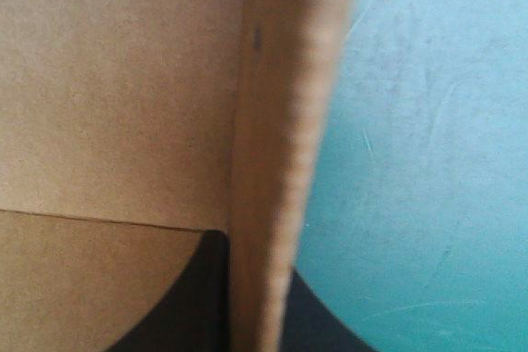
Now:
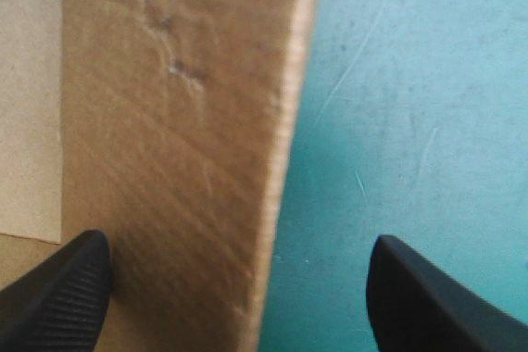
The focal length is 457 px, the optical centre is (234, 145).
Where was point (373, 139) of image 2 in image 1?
[384, 95]
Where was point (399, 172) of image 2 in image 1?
[411, 132]
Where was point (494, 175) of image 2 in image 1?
[512, 137]
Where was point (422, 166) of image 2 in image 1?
[436, 125]
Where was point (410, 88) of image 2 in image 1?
[428, 39]
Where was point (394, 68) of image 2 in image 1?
[411, 16]
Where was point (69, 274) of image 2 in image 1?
on the gripper
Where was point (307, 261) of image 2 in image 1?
[307, 226]
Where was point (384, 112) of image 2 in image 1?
[398, 66]
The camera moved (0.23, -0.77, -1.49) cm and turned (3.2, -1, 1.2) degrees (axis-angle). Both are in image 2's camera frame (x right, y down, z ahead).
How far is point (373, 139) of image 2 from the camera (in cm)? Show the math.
In image 1: (384, 95)
Lens distortion: small
With the camera's turn undone = (384, 95) rotated by (-3.2, 1, -1.2) degrees = (391, 117)
Shift in y = 117 - 139 = -22 px
Pixels from centre = 117 - 145 = -28 px
Depth = (focal length * move down - pixels from centre * move ahead) / shift = (457 * (-0.77) - (-28) * (-1.49)) / (-22) = (-351.89 - 41.72) / (-22) = -393.61 / (-22) = 17.9 cm
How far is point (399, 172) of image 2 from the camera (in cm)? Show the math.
In image 1: (411, 132)
Lens distortion: small
With the camera's turn undone = (411, 132) rotated by (-3.2, 1, -1.2) degrees = (420, 154)
Shift in x = 420 - 399 = 21 px
Pixels from centre = 420 - 234 = 186 px
Depth = (focal length * move right - pixels from centre * move ahead) / shift = (457 * 0.23 - 186 * (-1.49)) / 21 = (105.11 - (-277.14)) / 21 = 382.25 / 21 = 18.2 cm
